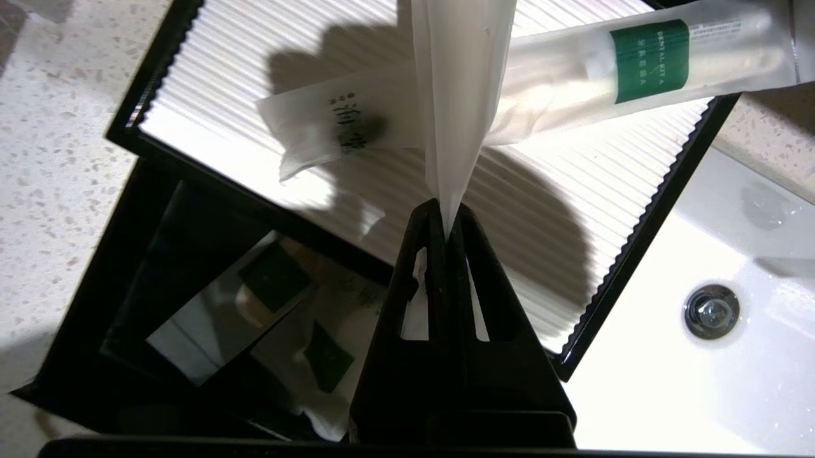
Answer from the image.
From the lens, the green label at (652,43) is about 17.1 cm away.
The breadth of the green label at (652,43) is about 2.9 cm.
